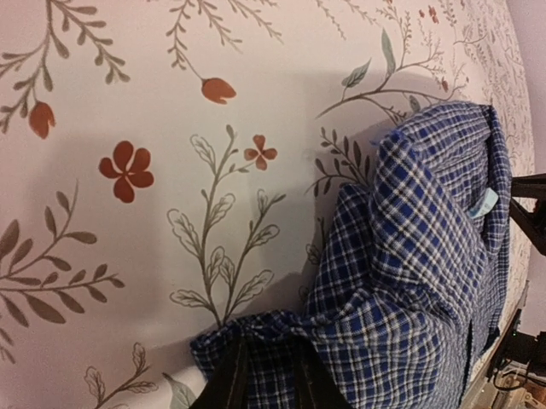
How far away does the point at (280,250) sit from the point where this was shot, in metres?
0.11
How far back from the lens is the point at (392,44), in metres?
0.14
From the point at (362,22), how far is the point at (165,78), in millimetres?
107
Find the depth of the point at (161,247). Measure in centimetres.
9
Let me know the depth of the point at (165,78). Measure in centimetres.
8
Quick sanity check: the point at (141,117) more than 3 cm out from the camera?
yes
